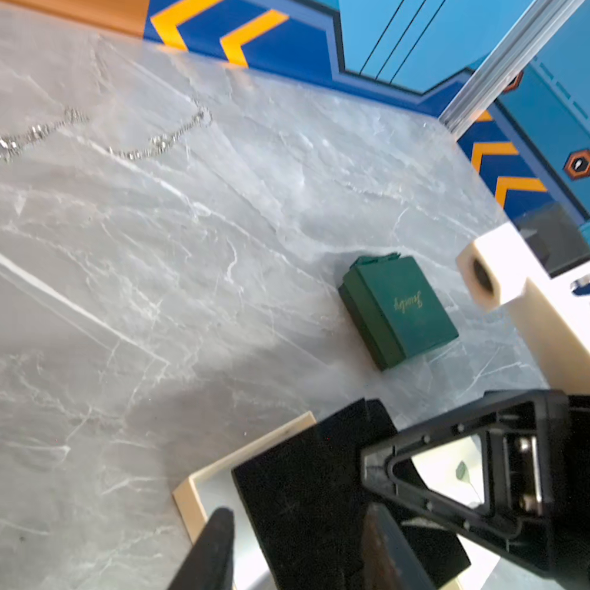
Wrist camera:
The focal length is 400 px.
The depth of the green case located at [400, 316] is 33.5 cm.
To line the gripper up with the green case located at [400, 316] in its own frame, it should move 8.4 cm right and 7.3 cm down.
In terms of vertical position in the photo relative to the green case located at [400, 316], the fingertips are further down.
